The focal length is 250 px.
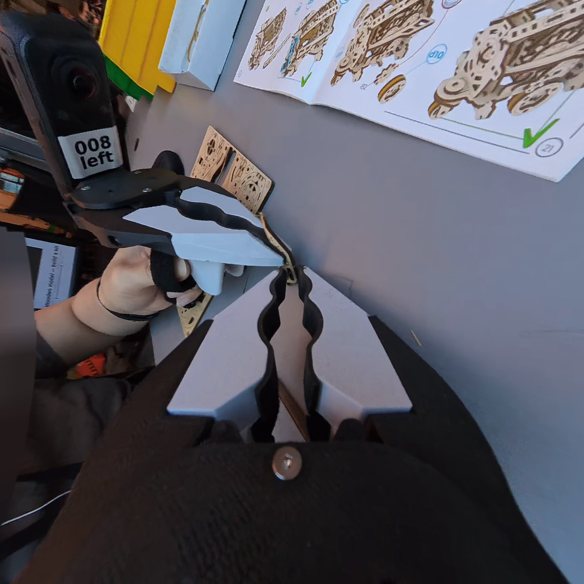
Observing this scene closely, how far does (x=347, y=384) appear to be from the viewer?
0.07 metres

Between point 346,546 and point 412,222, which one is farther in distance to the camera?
point 412,222

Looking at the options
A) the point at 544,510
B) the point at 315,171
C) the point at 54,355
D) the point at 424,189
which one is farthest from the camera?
the point at 54,355

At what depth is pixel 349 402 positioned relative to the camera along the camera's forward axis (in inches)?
2.58

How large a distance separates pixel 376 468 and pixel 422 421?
20 mm

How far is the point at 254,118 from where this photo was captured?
0.23 metres

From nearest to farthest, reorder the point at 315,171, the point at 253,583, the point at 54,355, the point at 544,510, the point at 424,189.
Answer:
the point at 253,583 → the point at 544,510 → the point at 424,189 → the point at 315,171 → the point at 54,355

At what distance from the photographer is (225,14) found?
268mm

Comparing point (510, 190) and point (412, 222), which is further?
point (412, 222)

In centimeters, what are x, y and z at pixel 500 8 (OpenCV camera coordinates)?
(8.3, -11.2, 9.7)

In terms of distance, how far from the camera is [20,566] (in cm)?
21.3

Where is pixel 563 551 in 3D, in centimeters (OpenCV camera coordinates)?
(7.7, 7.3, 7.0)

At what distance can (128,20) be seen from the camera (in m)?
0.36

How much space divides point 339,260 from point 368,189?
0.04 meters

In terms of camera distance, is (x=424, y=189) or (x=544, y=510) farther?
(x=424, y=189)

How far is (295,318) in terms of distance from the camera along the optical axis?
157 millimetres

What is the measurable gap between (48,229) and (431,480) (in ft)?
9.41

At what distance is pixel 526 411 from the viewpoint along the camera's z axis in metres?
0.08

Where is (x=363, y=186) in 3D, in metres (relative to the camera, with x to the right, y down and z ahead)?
(0.039, -0.057, 0.134)

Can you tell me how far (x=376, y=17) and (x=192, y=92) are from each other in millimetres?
331

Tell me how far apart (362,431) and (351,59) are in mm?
192

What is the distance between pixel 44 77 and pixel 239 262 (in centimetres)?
13.9

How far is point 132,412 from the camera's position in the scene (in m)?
0.06
